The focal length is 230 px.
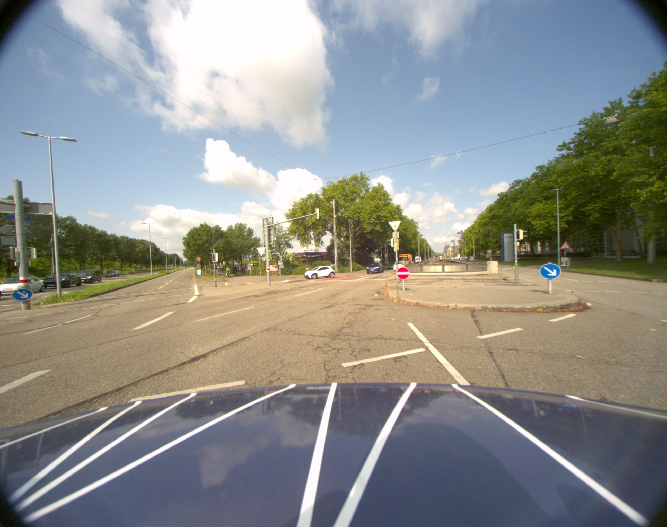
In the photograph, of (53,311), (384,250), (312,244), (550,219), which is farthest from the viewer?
(384,250)

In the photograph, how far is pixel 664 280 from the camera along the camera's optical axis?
561 inches

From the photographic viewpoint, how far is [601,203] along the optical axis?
1023 inches

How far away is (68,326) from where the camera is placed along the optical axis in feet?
27.4

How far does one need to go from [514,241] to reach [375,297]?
47094 mm

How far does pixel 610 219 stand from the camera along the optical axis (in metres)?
25.6

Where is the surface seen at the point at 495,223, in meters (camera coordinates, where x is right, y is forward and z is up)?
(42.29, 61.76, 11.27)

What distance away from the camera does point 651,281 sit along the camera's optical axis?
47.4ft

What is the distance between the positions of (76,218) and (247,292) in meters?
52.1

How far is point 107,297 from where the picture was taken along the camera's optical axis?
16.3m

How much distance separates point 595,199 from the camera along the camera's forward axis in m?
25.0

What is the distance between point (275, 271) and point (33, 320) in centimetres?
2845

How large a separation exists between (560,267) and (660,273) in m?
10.4

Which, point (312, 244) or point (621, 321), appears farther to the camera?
point (312, 244)

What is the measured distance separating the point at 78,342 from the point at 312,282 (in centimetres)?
1762

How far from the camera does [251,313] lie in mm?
9198

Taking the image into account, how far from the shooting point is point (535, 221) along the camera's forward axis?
37.1 m

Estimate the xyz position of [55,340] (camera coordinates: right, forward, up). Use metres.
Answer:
(-7.84, 6.57, -2.09)

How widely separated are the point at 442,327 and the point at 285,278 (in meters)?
27.3

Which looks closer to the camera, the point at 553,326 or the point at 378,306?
the point at 553,326

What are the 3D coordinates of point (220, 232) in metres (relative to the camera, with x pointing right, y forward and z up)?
(-17.41, 35.70, 5.13)

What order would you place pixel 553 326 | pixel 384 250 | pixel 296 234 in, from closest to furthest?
pixel 553 326 → pixel 296 234 → pixel 384 250

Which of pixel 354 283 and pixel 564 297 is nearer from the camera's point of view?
pixel 564 297
